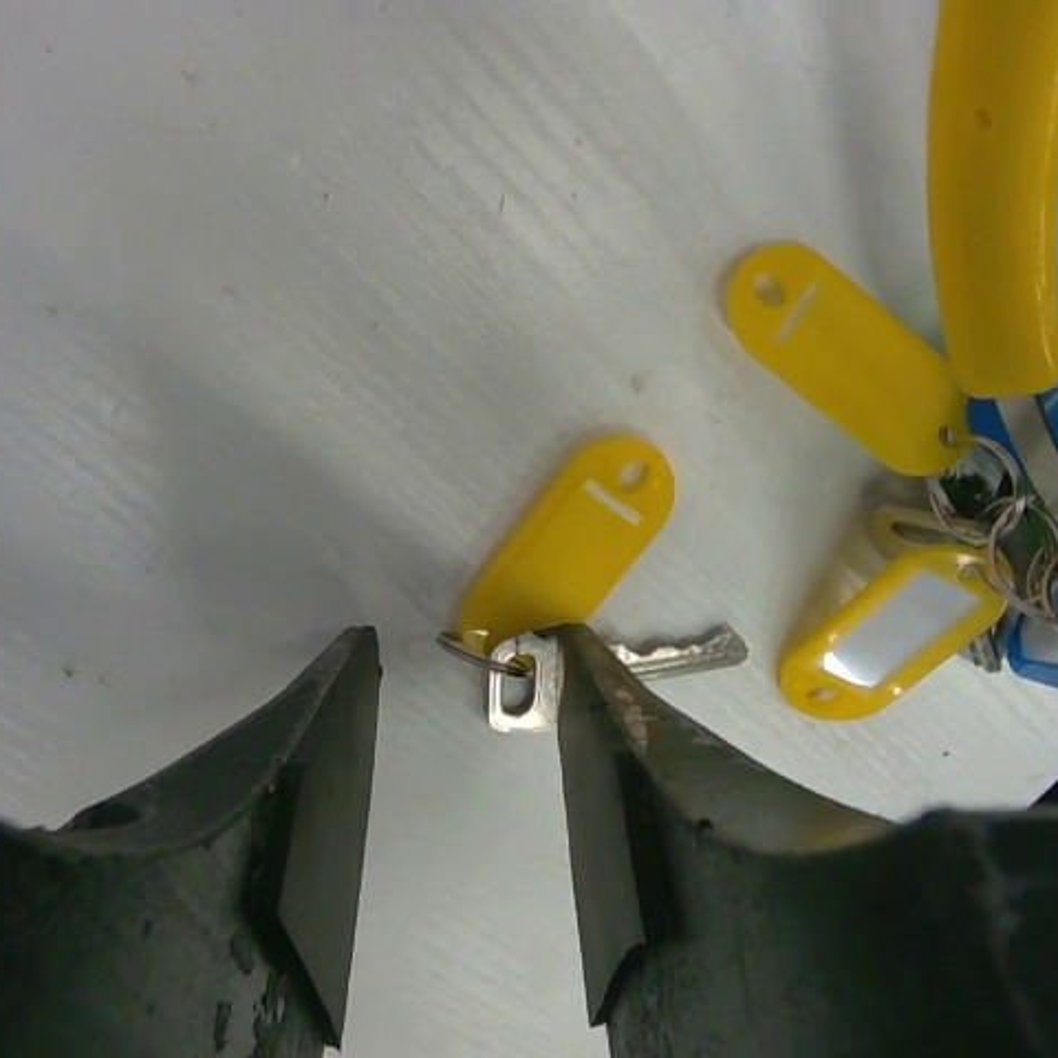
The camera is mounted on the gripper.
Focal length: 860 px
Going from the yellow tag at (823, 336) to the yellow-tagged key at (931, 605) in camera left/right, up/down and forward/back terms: 2.5 cm right, 4.5 cm down and 1.3 cm forward.
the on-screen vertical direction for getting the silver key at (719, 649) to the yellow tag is up
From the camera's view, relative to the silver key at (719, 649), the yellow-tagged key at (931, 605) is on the right.
